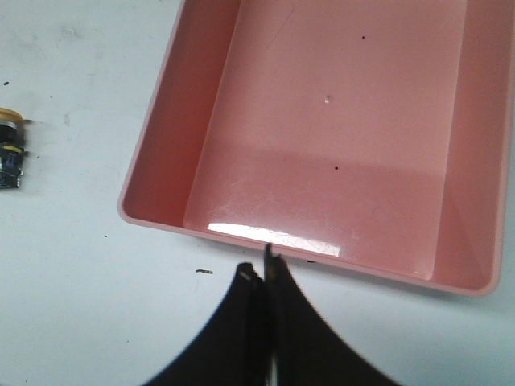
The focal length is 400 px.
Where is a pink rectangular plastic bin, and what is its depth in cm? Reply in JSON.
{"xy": [335, 132], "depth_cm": 36.5}
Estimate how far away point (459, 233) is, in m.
0.28
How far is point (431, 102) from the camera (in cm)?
35.9
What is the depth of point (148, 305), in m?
0.35
